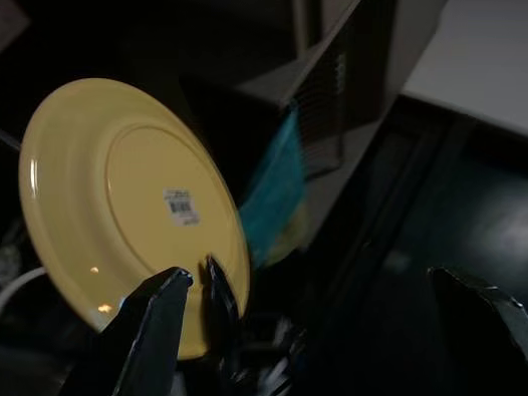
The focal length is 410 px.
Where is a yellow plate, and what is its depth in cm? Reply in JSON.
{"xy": [126, 201], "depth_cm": 27.3}
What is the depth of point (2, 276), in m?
0.612
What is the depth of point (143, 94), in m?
0.336
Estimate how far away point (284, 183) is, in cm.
72.6
